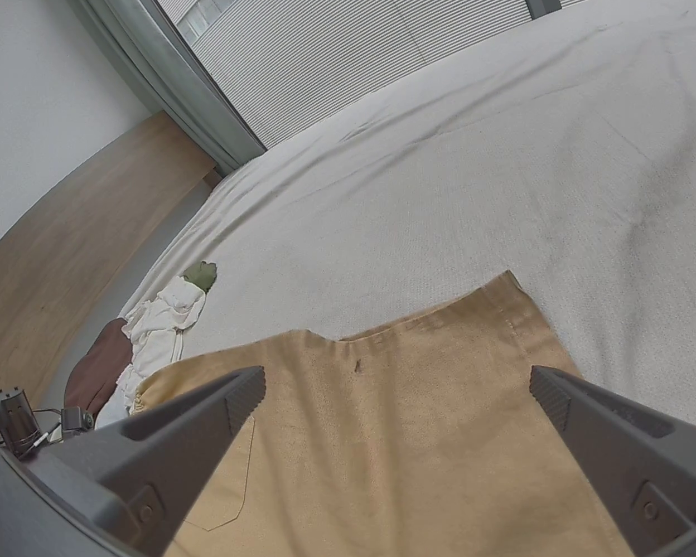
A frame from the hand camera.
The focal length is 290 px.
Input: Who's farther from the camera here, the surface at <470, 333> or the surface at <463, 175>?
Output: The surface at <463, 175>
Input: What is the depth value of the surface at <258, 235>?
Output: 54.3 cm
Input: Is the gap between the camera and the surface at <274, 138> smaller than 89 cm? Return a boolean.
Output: False
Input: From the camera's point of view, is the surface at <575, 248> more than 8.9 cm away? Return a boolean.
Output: True
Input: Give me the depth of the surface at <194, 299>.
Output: 51.0 cm
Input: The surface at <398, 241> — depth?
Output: 29.2 cm
